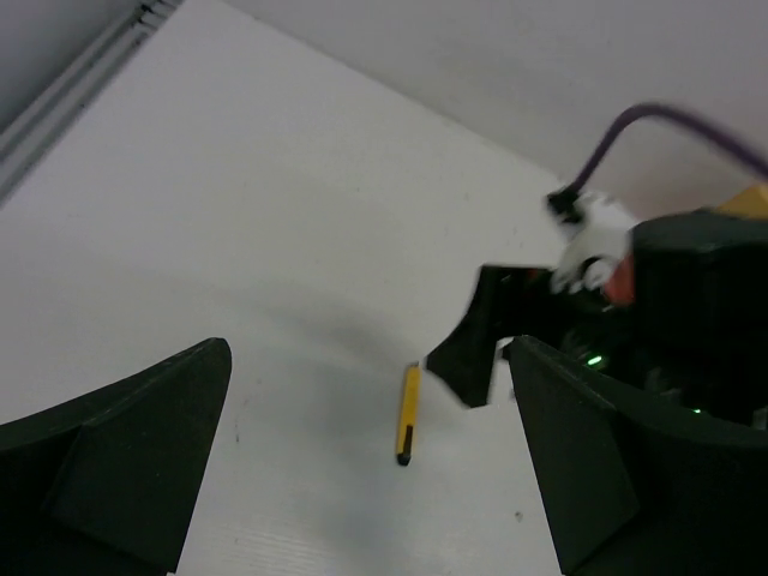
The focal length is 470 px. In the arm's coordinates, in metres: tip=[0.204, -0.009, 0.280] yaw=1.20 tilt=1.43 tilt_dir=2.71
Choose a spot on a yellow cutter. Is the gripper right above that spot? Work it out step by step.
Yellow cutter: at (406, 426)
Going straight down, the gripper lands at: (239, 481)
Error right in the image: about 0.150 m
Error up in the image: about 0.061 m
Image right, in the arm's axes = (cos(yaw), sin(yaw)) = (cos(1.20), sin(1.20)) = (0.362, 0.932)
Image up, in the arm's axes = (-sin(yaw), cos(yaw)) = (-0.932, 0.362)
Move = error right * image right + error up * image up = 0.150 * (0.362, 0.932) + 0.061 * (-0.932, 0.362) = (-0.003, 0.162) m
New position = tip + move = (0.204, -0.009) + (-0.003, 0.162) = (0.201, 0.153) m
Distance to move = sqrt((-0.003)^2 + 0.162^2) = 0.162 m
Lined up (within 0.02 m)? 0.162 >= 0.02, so no
